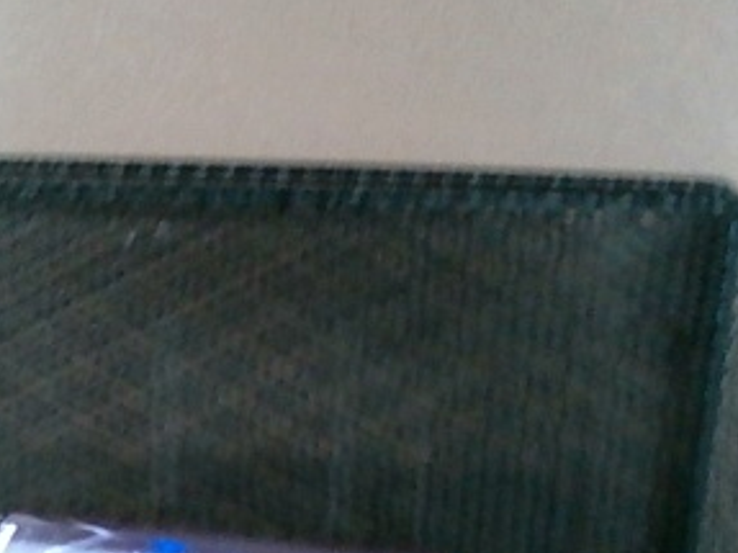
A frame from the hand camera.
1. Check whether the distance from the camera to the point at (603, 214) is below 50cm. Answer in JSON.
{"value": true}
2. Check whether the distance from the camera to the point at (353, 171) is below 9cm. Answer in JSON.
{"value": false}
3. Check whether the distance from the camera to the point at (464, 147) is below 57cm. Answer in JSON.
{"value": true}
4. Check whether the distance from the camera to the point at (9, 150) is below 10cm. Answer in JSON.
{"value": false}
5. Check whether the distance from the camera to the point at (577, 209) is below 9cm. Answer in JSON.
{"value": false}
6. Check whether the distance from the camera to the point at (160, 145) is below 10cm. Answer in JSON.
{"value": false}
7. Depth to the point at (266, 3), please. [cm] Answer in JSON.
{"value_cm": 21.9}
